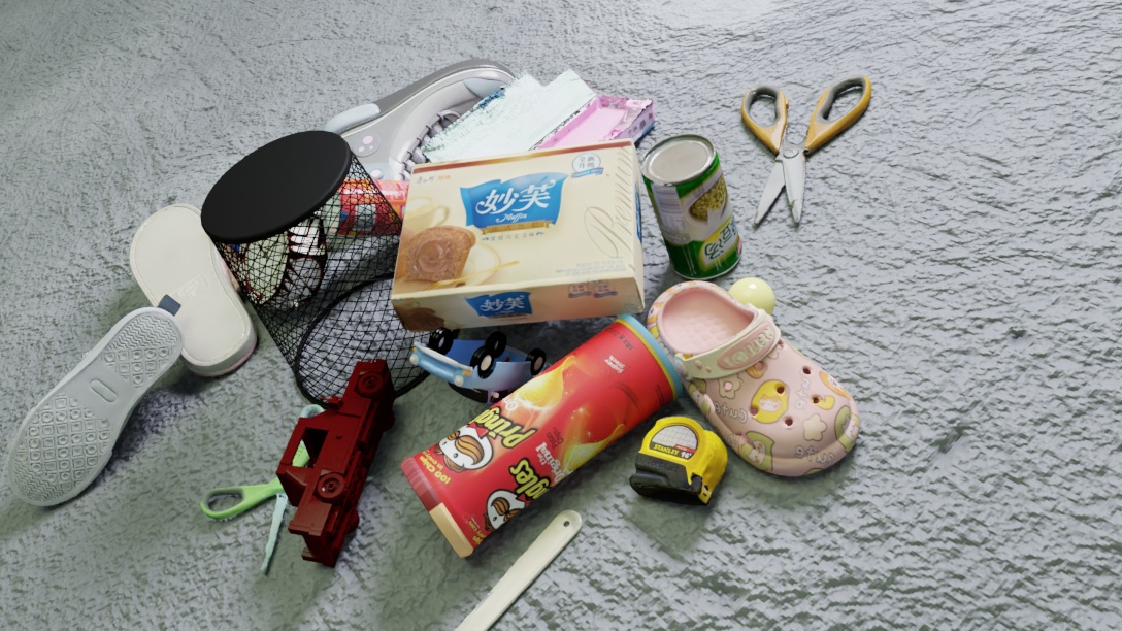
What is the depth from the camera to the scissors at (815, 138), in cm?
93.0
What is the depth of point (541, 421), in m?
0.70
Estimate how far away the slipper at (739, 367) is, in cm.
71.6
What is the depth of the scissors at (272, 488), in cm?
84.6
